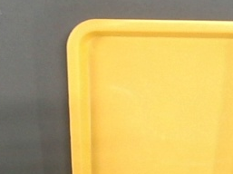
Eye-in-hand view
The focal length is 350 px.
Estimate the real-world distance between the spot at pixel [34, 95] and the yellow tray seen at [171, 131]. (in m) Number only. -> 0.203
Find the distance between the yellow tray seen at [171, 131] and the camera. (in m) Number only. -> 0.511
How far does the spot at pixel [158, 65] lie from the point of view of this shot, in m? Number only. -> 0.490
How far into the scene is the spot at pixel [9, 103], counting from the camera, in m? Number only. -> 0.507
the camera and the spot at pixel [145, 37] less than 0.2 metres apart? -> No.
